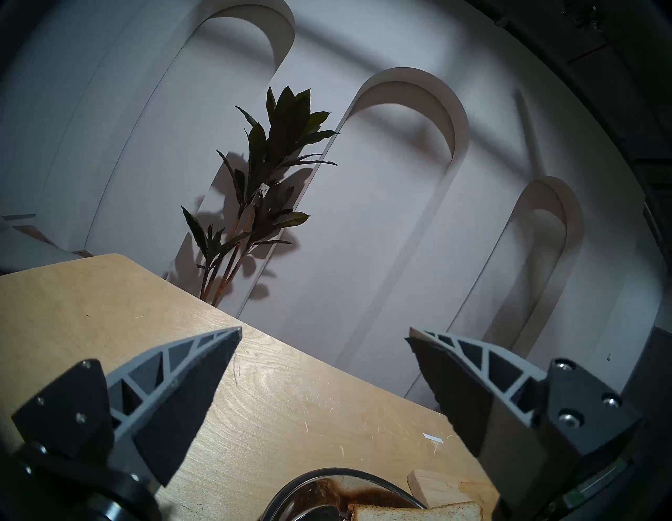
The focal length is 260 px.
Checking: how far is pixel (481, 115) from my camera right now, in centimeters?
153.7 centimeters
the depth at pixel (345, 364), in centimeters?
171.1 centimeters
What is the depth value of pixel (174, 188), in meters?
1.618 meters
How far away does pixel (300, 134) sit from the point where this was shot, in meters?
1.235 meters
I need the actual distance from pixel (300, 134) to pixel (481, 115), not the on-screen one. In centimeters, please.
123.9 centimeters
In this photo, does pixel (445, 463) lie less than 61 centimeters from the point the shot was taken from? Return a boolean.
True
